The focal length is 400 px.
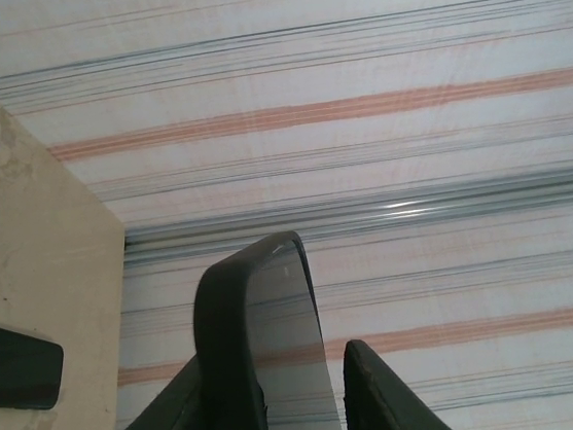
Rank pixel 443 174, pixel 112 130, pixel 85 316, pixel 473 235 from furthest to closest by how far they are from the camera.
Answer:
pixel 473 235 → pixel 443 174 → pixel 85 316 → pixel 112 130

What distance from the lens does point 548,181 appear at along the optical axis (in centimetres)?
80.7

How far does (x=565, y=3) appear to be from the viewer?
1.491 ft

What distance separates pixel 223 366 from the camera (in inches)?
3.03

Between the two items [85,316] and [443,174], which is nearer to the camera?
[85,316]

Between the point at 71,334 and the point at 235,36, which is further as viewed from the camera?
the point at 71,334

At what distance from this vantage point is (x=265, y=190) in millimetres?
729

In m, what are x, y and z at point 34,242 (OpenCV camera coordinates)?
(-0.315, 0.034, 0.489)

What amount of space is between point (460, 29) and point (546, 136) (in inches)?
13.12

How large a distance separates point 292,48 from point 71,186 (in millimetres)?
389

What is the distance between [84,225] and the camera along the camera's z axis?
0.620 metres

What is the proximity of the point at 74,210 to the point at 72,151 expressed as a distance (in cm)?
9.2

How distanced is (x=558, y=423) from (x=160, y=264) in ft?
2.479

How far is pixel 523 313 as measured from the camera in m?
0.731

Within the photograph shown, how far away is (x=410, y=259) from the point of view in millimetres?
787

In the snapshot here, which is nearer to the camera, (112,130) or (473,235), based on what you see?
(112,130)

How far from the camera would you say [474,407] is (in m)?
0.669

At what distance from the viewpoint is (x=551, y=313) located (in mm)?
728

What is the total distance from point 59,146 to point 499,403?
800 millimetres

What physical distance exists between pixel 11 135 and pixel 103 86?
13.0 cm

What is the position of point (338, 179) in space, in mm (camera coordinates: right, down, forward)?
(94, -63, 724)

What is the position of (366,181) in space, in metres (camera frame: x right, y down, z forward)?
(0.147, -0.061, 0.743)

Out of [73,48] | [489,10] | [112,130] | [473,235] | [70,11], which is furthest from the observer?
[473,235]
